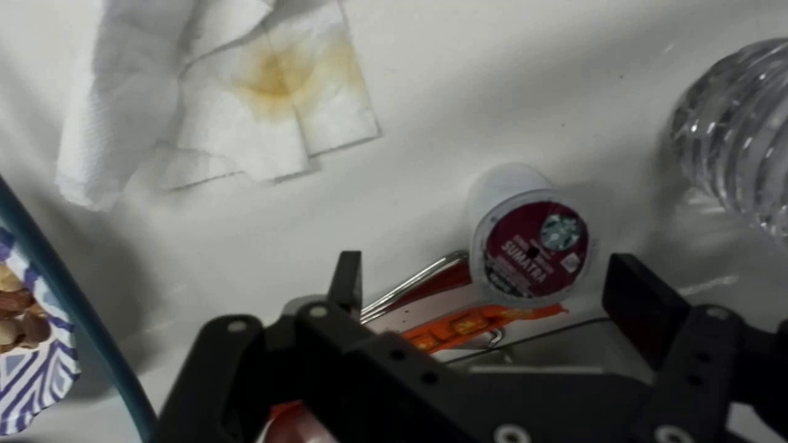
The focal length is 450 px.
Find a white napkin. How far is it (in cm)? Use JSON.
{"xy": [277, 106], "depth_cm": 18.4}
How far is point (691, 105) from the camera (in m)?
0.17
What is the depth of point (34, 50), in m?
0.18
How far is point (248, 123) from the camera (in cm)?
18.6
